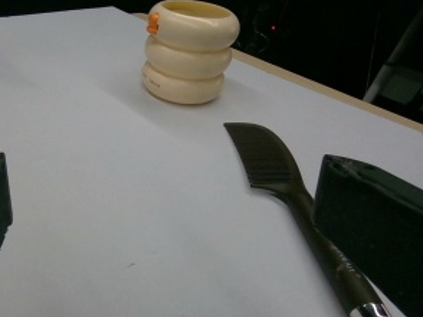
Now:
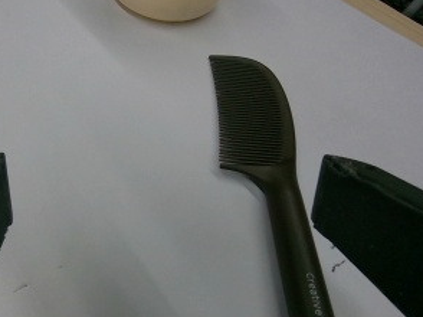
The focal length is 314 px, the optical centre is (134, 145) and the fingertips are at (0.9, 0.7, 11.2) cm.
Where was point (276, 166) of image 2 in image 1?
[289, 183]
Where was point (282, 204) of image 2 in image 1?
[302, 209]
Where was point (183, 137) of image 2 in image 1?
[218, 171]
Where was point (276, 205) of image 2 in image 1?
[299, 210]
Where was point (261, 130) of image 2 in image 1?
[271, 161]
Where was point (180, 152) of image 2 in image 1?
[219, 180]
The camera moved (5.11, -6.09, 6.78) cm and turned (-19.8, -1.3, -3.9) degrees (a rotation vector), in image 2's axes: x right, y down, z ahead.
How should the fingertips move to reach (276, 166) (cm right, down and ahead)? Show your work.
Same point in image 1: (289, 183)
Lens distortion: small
Without the rotation = (289, 183) rotated by (19.8, 1.3, 3.9) degrees = (301, 84)
Shift in y = 84 - 166 = -82 px
Pixels from centre = 84 - 145 = -61 px
Depth = (focal length * move down - pixels from centre * move ahead) / shift = (314 * (-6.09) - (-61) * 6.78) / (-82) = (-1912.26 - (-413.58)) / (-82) = -1498.68 / (-82) = 18.3 cm
Right of the camera = (x - centre x) * depth / focal length = (276 - 134) * 18.3 / 314 = 8.3 cm
Down from the camera = (y - centre y) * depth / focal length = (166 - 145) * 18.3 / 314 = 1.2 cm
Offset = (right, down, depth) - fingertips = (8.3, 1.2, 18.3) - (0.9, 0.7, 11.2) = (7.4, 0.5, 7.1) cm
Is that point where the fingertips would close? no
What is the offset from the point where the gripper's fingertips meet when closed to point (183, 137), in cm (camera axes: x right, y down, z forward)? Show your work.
Same point in image 1: (218, 171)
Lens distortion: small
Without the rotation = (218, 171) rotated by (19.8, 1.3, 3.9) degrees = (230, 67)
Shift in y = 67 - 137 = -70 px
Pixels from centre = 67 - 145 = -78 px
Depth = (focal length * move down - pixels from centre * move ahead) / shift = (314 * (-6.09) - (-78) * 6.78) / (-70) = (-1912.26 - (-528.84)) / (-70) = -1383.42 / (-70) = 19.8 cm
Right of the camera = (x - centre x) * depth / focal length = (183 - 134) * 19.8 / 314 = 3.1 cm
Down from the camera = (y - centre y) * depth / focal length = (137 - 145) * 19.8 / 314 = -0.5 cm
Offset = (right, down, depth) - fingertips = (3.1, -0.5, 19.8) - (0.9, 0.7, 11.2) = (2.2, -1.2, 8.6) cm
Is that point where the fingertips would close? no
